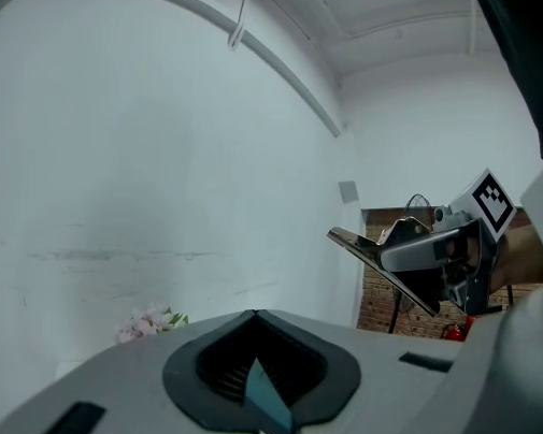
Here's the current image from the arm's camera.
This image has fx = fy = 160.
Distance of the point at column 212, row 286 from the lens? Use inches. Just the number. 19.0
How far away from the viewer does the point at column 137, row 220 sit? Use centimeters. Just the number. 33.1
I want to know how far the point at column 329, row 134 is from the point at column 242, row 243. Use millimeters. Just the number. 1387
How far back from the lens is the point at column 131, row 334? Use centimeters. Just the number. 19.4
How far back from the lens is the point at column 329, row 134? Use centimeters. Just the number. 144.0
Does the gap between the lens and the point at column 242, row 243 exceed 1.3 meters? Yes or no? no
